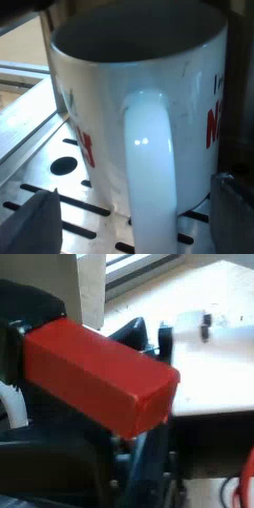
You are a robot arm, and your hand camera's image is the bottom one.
(1) Kindly provide the distance between the red block near (98, 378) and the white stand near (239, 352). Measure in cm.
Solution: About 8.1 centimetres apart.
(2) To grasp the red block near (98, 378), what opening width is needed? Measure in cm.
Solution: About 2.4 centimetres, judging by the image.
(3) What is the length of the red block near (98, 378) at its widest or tallest, whichever is longer? Measure in cm.
Solution: Probably 4.9 centimetres.
(4) Determine whether the white stand near (239, 352) or the red block near (98, 378) is closer to the camera.
Solution: The red block is closer to the camera.
